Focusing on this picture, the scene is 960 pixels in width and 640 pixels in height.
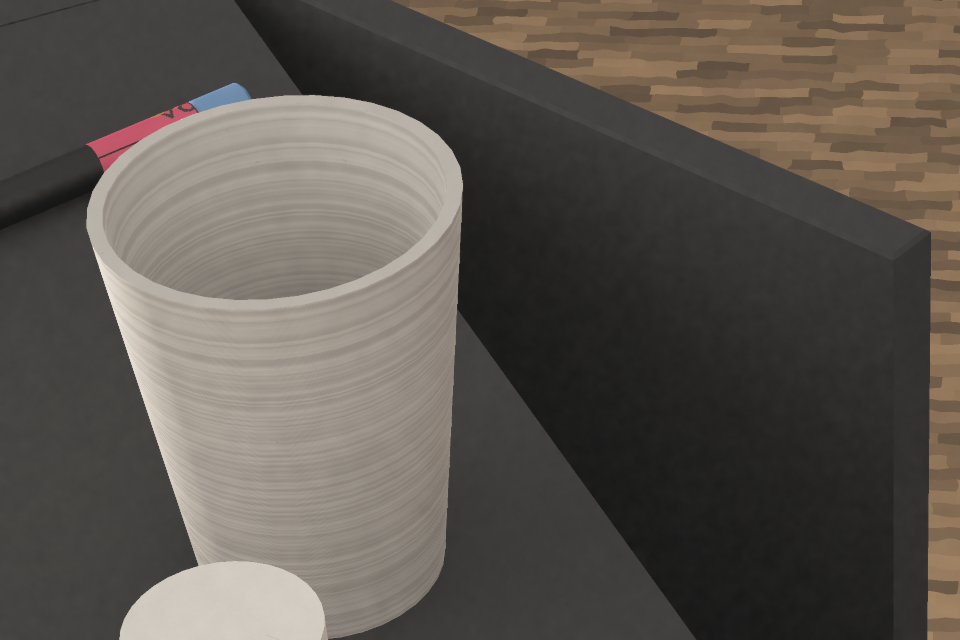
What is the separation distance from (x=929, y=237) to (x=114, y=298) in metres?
0.219

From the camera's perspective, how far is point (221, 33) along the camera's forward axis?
83.0 cm

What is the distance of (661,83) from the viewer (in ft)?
10.711

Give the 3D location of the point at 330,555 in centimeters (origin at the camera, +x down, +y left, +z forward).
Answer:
(4.5, 2.9, 62.4)

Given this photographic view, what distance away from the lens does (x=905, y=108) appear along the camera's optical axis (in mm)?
3194

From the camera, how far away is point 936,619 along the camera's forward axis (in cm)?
259.4

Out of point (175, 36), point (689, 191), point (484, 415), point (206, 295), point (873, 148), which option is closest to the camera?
point (206, 295)

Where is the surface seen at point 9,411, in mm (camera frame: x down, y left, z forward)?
(20, 103, 708)

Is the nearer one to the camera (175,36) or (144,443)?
(144,443)

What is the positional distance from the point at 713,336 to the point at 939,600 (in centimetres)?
186.2

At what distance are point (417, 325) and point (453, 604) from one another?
73 millimetres

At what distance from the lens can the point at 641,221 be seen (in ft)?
2.584

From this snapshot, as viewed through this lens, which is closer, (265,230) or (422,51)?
(265,230)

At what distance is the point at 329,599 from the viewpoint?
0.633 metres

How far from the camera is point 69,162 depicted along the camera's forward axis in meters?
0.768

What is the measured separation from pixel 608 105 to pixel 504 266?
6.6 cm

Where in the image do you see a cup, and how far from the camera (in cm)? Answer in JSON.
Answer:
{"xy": [305, 380], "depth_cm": 59.2}

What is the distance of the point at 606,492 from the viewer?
2.802ft
